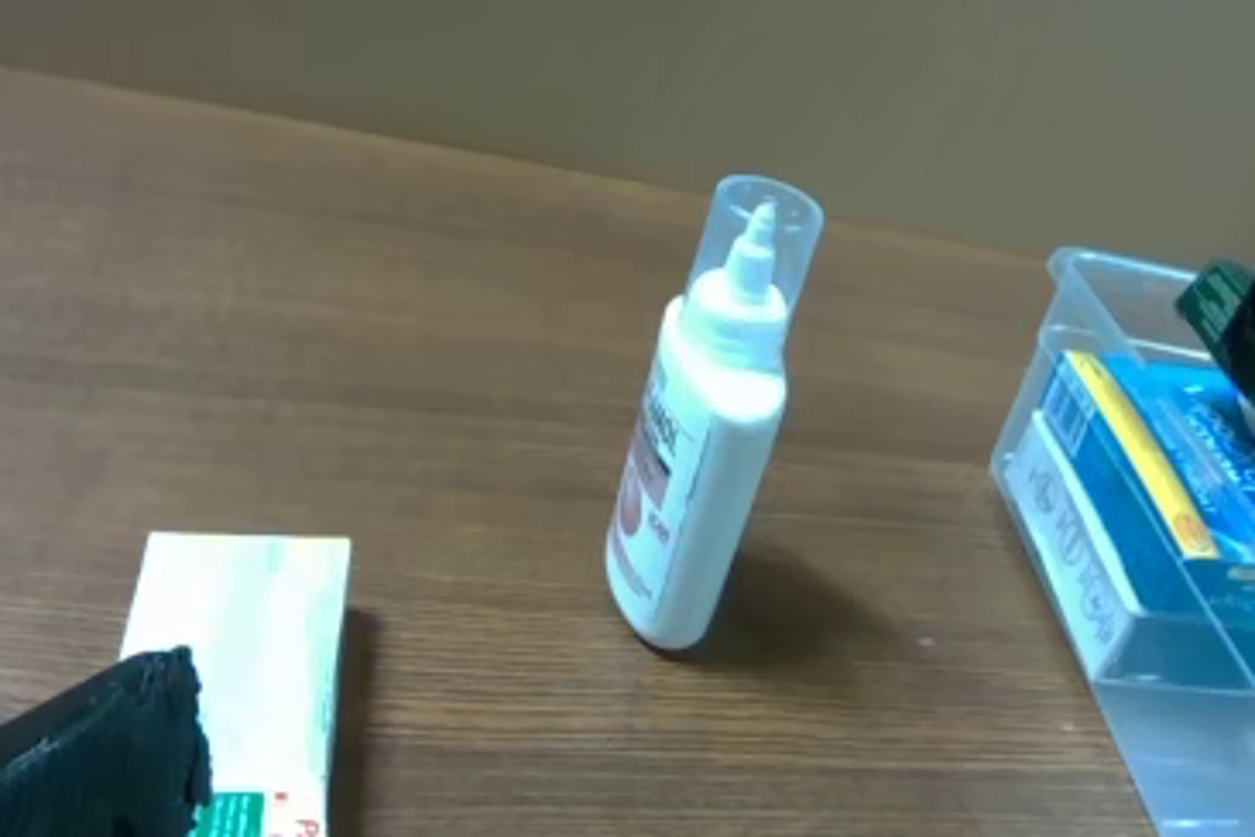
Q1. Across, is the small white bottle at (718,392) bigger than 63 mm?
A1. No.

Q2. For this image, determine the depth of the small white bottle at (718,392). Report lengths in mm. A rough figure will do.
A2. 288

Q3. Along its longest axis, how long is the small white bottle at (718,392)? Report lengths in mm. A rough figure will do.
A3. 139

